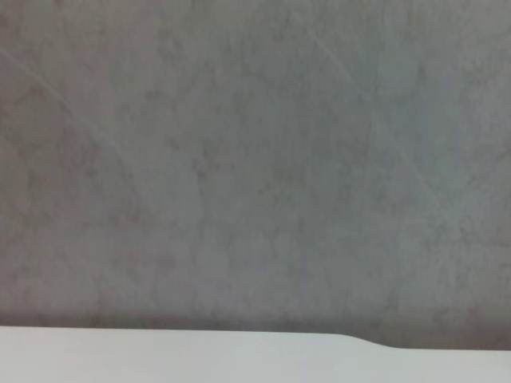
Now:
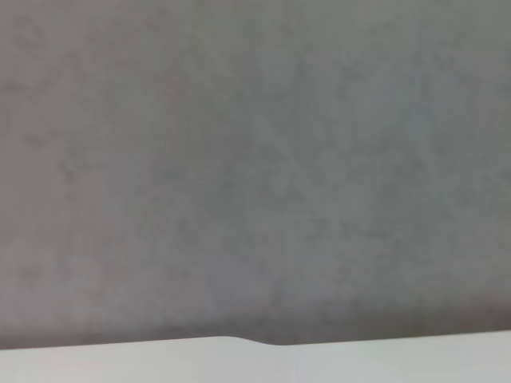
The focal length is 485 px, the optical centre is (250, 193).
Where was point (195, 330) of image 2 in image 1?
[309, 326]
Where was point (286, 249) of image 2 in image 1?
[402, 253]
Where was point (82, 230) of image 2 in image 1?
[212, 224]
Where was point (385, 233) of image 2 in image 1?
[507, 242]
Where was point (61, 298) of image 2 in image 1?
[191, 286]
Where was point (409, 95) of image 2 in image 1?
out of view
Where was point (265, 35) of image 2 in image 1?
[392, 42]
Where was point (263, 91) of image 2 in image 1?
[386, 96]
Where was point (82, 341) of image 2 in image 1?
[207, 326]
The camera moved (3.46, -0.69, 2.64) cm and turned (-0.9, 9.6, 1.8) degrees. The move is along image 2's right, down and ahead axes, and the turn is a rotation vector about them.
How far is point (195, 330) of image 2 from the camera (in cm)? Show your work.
Match in image 1: (309, 326)
Lens distortion: small
Without the rotation = (309, 326) rotated by (0.9, -9.6, -1.8) degrees = (231, 316)
Shift in x = 231 - 195 = 36 px
Pixels from centre = 231 - 250 = -19 px
Depth = (focal length * move right - pixels from centre * move ahead) / shift = (485 * 3.46 - (-19) * 2.64) / 36 = (1678.1 - (-50.16)) / 36 = 1728.26 / 36 = 48.0 cm
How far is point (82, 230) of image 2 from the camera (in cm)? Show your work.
Match in image 1: (212, 224)
Lens distortion: small
Without the rotation = (212, 224) rotated by (0.9, -9.6, -1.8) degrees = (129, 220)
Shift in x = 129 - 82 = 47 px
Pixels from centre = 129 - 250 = -121 px
Depth = (focal length * move right - pixels from centre * move ahead) / shift = (485 * 3.46 - (-121) * 2.64) / 47 = (1678.1 - (-319.44)) / 47 = 1997.54 / 47 = 42.5 cm
